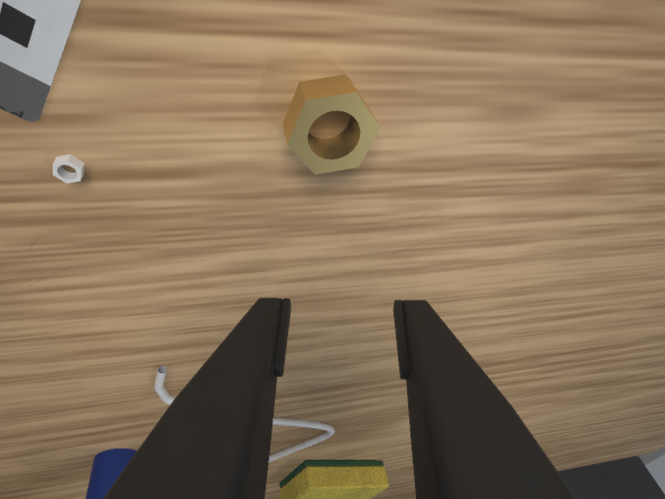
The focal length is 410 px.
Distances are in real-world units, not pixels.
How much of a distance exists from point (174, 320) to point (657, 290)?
14.32 inches

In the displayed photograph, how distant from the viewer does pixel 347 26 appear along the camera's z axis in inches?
5.75

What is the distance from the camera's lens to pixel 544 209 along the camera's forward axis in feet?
0.767

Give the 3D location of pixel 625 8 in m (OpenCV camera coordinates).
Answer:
(0.116, -0.095, 0.161)

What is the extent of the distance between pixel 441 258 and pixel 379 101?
0.371 ft

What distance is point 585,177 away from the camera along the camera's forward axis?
0.222m

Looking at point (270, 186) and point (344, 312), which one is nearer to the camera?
point (270, 186)

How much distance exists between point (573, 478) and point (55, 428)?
83.3cm

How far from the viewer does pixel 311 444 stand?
0.398 metres

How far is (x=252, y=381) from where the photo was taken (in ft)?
0.248

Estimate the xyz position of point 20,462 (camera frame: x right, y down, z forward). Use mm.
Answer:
(-251, 172, 325)

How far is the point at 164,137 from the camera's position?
0.161 metres

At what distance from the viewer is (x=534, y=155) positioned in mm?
205

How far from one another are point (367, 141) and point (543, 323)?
0.820 feet

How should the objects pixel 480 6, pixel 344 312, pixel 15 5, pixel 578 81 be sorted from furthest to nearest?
pixel 344 312, pixel 578 81, pixel 480 6, pixel 15 5

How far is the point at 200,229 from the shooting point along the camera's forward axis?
0.645ft

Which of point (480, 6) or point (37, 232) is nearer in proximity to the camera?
point (480, 6)
